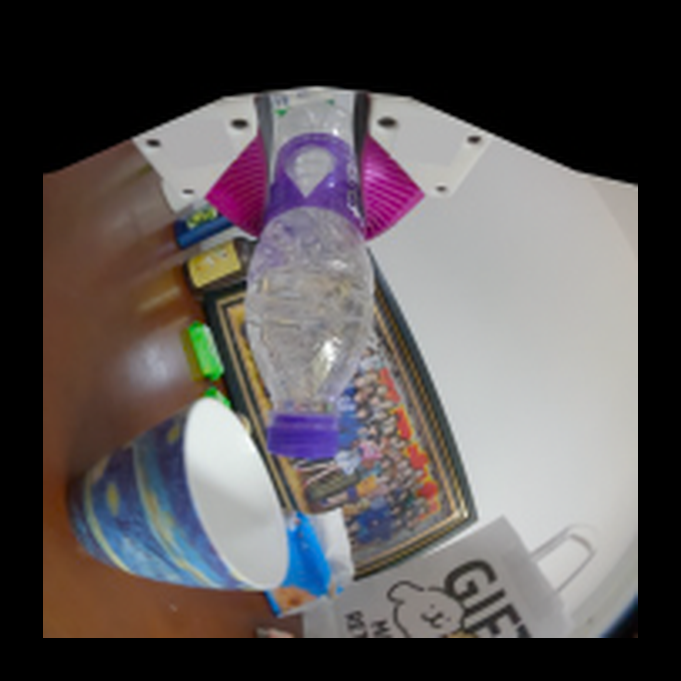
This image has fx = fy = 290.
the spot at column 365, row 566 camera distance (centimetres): 41
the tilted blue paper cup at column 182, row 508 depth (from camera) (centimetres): 8
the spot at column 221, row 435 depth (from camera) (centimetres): 12
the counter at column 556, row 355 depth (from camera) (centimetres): 63
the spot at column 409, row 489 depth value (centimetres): 47
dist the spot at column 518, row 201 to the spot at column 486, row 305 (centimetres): 46
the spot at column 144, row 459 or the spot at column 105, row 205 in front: spot at column 144, row 459
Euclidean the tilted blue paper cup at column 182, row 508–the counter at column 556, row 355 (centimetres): 85
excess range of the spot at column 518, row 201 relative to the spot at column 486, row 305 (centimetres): 10
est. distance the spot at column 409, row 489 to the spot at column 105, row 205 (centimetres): 63
